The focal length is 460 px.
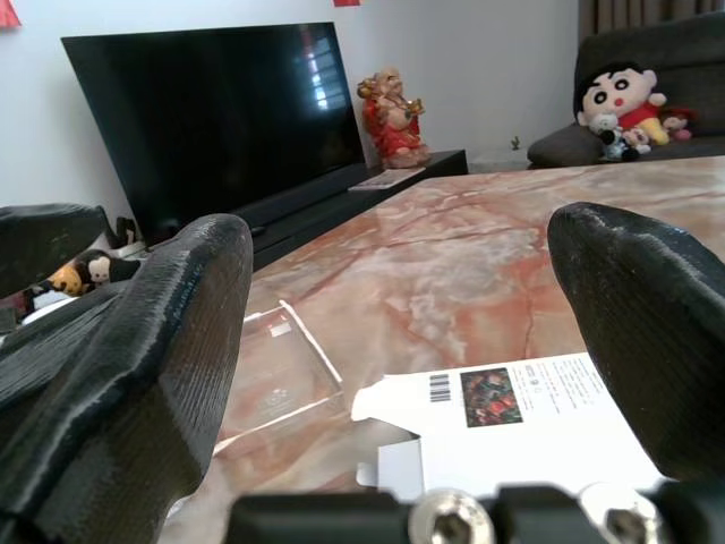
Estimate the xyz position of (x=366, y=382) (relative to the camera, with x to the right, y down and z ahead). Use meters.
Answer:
(0.009, 0.088, 0.350)

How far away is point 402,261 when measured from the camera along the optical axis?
1.868ft

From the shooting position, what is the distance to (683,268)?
6.4 cm

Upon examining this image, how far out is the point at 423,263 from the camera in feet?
1.79

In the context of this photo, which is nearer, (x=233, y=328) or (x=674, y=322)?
(x=674, y=322)

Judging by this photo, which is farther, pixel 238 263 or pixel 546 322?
pixel 546 322

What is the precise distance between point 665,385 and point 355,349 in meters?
0.34

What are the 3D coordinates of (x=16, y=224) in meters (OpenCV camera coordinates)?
(-0.121, -0.015, 0.167)

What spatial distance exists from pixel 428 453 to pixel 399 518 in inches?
8.13

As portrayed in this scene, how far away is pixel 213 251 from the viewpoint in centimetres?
7.7

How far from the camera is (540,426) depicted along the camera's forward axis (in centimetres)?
23.4

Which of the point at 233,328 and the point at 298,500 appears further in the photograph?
the point at 233,328

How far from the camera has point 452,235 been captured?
616mm

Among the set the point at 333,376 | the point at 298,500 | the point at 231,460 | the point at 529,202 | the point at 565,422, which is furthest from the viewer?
the point at 529,202

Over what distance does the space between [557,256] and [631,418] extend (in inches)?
1.41

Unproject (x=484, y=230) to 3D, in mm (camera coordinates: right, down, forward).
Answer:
(171, -47, 601)

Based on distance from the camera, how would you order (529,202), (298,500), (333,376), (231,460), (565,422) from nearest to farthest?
(298,500) < (565,422) < (231,460) < (333,376) < (529,202)

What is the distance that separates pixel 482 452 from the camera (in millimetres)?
230

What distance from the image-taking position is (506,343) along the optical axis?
354 mm

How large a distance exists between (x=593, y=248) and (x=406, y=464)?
0.623 feet

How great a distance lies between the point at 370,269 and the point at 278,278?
5.27 inches

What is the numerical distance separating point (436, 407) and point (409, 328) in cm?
15.0

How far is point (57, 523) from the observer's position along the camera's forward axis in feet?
0.17
